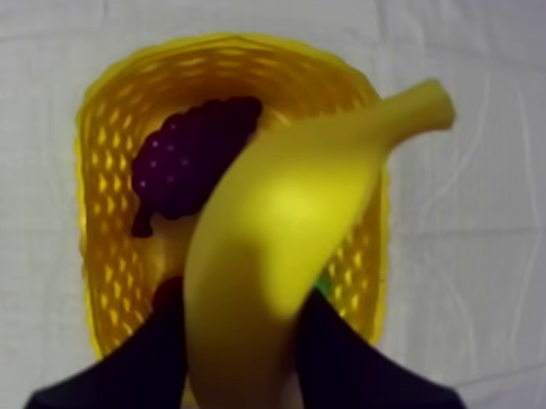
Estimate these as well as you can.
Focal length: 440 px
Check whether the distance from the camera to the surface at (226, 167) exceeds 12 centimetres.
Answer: yep
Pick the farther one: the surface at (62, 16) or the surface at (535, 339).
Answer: surface at (535, 339)
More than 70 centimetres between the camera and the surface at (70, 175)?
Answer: nope
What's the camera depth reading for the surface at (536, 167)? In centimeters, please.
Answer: 39
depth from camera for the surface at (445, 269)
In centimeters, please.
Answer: 38
